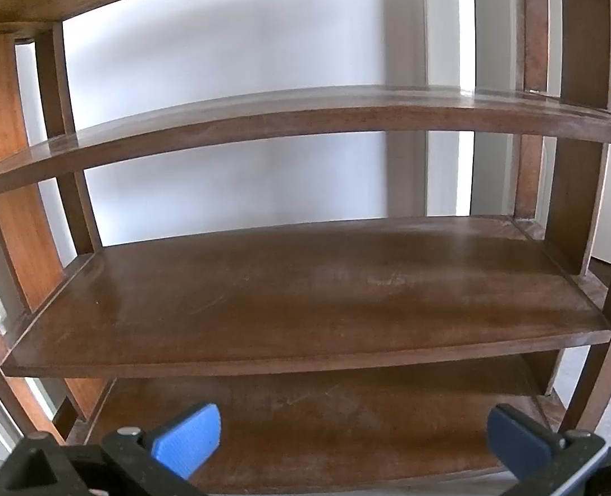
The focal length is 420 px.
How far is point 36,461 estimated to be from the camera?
0.068 metres

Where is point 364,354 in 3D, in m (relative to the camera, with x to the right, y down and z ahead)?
(0.060, 0.109, 0.422)

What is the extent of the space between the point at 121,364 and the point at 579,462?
47.0 centimetres

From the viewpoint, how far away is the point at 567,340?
404mm

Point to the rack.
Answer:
[306,292]

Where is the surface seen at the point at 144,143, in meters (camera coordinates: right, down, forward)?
(-0.149, -0.099, 0.363)

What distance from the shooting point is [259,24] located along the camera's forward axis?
75.8 cm

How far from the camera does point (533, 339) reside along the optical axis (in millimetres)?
407

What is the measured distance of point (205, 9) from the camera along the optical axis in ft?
2.413

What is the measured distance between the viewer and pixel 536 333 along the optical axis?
0.412 meters

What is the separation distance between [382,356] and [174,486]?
14.92 inches

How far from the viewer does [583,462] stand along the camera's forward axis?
0.060m

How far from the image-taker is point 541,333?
411 millimetres

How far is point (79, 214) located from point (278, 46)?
0.497 meters
